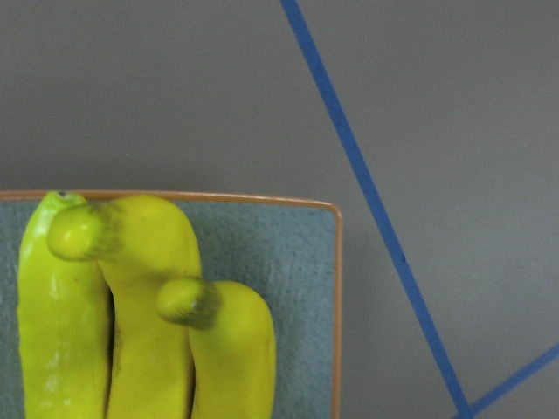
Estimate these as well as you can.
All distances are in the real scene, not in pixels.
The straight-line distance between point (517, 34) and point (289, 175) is 21.6 cm.
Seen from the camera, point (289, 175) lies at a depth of 27.7 cm.
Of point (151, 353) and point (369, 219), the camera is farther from point (369, 219).
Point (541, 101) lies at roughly 32.6 cm from the camera.
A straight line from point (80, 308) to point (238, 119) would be 16.8 cm long.
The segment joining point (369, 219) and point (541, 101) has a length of 17.7 cm.
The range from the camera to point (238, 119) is 26.6 cm.
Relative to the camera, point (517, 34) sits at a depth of 31.5 cm.
